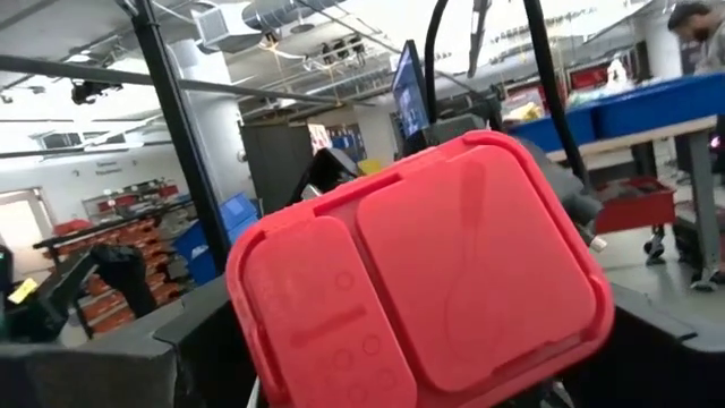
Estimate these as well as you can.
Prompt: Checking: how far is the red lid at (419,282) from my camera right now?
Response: 2.5 in

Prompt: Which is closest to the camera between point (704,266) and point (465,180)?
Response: point (465,180)

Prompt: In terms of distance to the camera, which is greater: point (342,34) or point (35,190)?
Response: point (342,34)

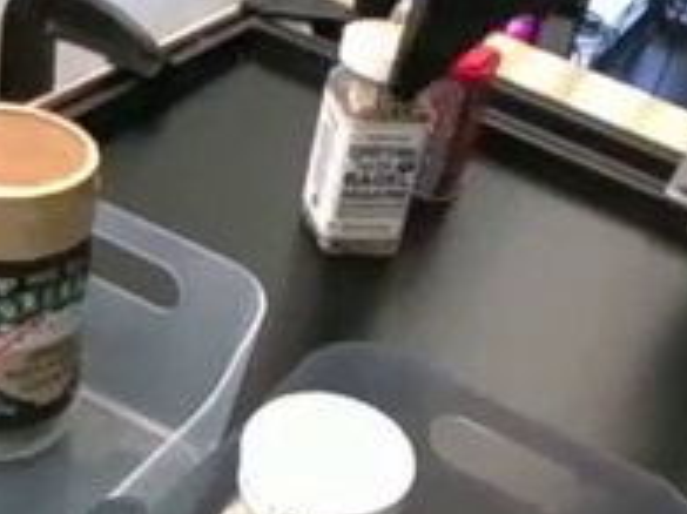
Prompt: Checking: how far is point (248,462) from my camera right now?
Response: 11.7 in

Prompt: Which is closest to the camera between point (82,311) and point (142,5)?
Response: point (82,311)

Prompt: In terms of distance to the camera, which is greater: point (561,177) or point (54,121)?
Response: point (561,177)

